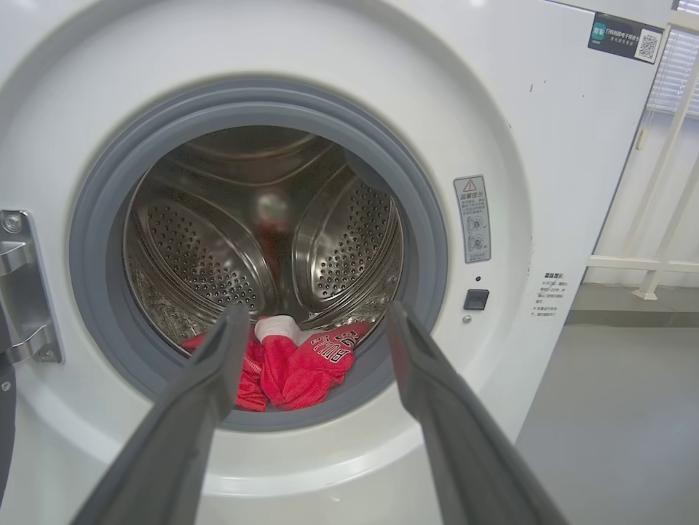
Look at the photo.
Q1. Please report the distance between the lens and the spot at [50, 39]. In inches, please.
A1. Around 7.5 inches.

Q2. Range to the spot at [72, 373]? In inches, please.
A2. Around 11.6 inches.

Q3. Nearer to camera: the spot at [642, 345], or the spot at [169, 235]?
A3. The spot at [169, 235].

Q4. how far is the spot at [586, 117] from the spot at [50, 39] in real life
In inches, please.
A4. Around 15.1 inches.

